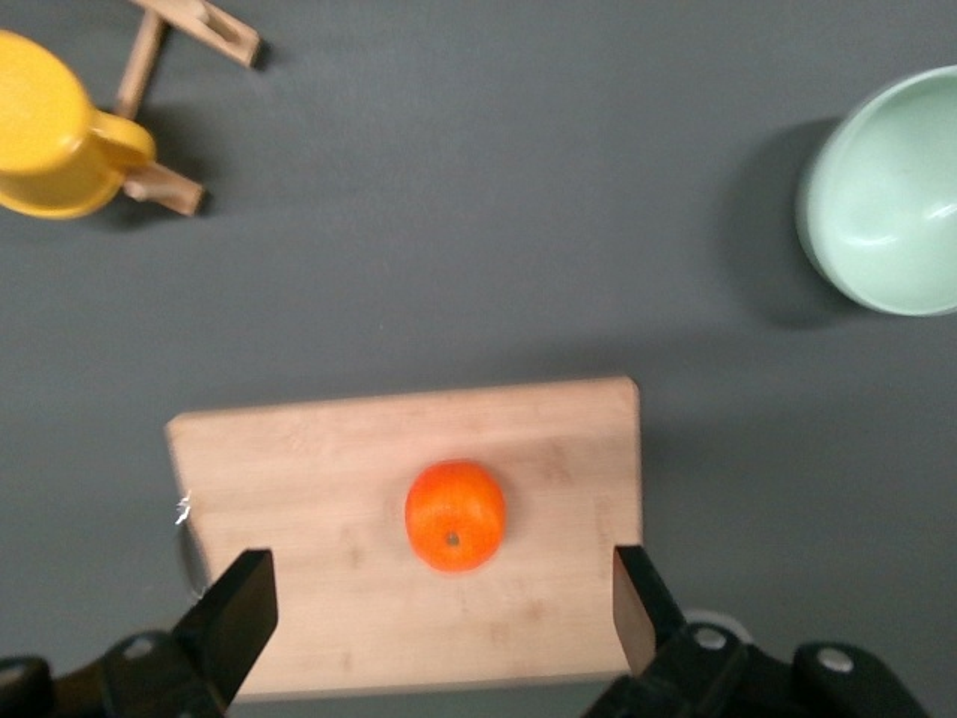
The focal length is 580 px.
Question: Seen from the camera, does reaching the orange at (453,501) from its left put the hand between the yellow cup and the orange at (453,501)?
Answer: Yes.

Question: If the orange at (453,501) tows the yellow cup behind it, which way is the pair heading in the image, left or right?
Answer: Right.

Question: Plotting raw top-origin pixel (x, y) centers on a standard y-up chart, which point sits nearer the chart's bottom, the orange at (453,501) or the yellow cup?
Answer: The yellow cup.

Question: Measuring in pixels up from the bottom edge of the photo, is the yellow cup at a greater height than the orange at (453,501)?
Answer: Yes.

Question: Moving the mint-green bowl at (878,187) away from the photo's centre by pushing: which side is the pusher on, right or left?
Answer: Left.

